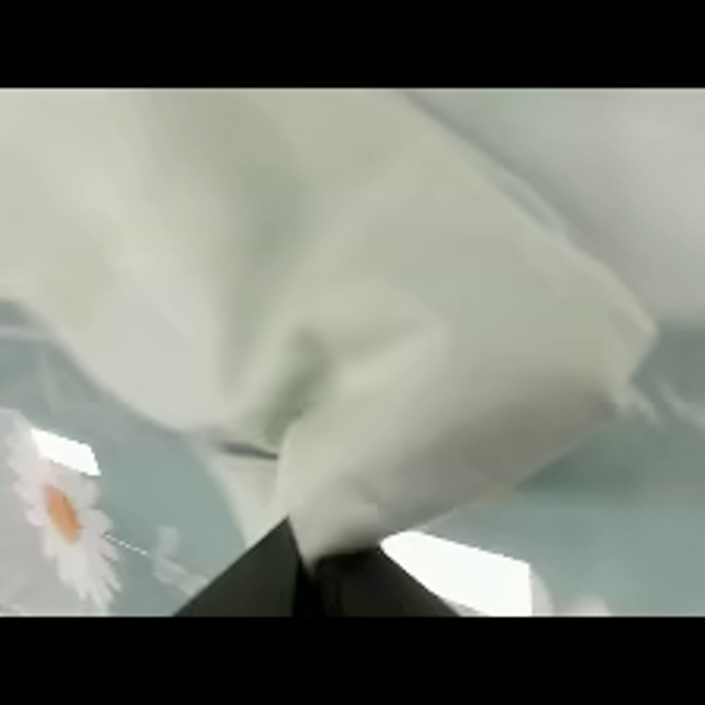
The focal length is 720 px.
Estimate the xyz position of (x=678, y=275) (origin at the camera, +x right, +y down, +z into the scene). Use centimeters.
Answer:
(8.2, -2.6, 16.0)

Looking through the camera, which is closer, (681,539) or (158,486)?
(681,539)

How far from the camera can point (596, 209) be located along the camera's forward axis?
16.6 centimetres

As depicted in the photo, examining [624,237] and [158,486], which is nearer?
[624,237]

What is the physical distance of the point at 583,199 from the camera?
167mm

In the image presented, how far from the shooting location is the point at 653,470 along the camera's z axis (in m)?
0.184

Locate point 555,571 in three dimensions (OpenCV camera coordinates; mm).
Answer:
(74, 53, 214)

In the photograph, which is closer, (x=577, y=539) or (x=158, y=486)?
(x=577, y=539)

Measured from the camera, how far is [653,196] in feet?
0.507

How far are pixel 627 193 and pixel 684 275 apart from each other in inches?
0.86

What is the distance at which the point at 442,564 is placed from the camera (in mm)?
246

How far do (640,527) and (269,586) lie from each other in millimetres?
107

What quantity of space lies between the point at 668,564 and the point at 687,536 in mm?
10

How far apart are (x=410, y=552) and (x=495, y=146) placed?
0.140 metres

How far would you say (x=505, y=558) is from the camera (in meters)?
0.226

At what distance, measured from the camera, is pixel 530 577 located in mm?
222

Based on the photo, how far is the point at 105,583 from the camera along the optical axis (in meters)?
0.469

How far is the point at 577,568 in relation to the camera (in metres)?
0.208

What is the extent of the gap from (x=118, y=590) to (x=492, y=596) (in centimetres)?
29.2

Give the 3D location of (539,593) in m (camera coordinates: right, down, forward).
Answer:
(0.071, 0.062, 0.221)

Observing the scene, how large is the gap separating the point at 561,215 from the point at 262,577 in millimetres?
111
